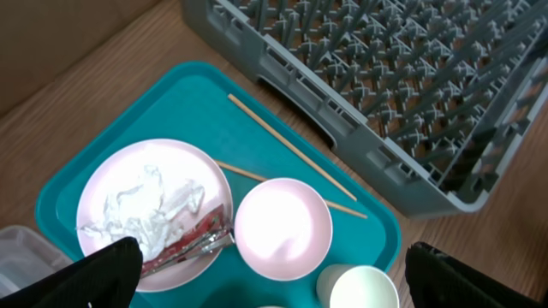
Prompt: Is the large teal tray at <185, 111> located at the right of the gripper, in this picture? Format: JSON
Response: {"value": false}

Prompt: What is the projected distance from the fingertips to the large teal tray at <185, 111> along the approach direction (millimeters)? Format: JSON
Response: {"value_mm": 318}

